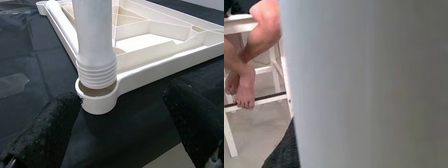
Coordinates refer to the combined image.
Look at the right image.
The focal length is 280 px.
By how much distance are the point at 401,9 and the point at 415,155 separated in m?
0.04

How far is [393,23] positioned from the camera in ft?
0.22

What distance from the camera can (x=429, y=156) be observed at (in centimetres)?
7.2

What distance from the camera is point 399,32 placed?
0.07 meters

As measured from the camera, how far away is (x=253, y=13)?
1.04 metres

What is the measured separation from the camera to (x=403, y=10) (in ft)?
0.22

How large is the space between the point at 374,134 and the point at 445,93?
2.3 cm

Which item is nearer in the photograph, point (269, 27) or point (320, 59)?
point (320, 59)

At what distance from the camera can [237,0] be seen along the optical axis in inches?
42.15

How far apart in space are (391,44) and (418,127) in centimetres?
2.5

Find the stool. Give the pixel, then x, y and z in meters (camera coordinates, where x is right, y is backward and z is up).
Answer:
[234, 25], at (-0.377, -1.055, 0.221)

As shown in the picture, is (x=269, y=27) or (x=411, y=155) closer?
(x=411, y=155)

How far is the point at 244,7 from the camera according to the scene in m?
1.06

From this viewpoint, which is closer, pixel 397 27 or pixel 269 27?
pixel 397 27

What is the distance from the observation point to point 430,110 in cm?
7.4

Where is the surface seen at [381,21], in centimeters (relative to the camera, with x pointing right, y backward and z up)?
(1.1, -6.8, 1.6)

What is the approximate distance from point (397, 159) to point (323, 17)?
4.6 cm

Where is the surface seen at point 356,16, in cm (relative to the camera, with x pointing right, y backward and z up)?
(0.5, -7.0, 1.7)
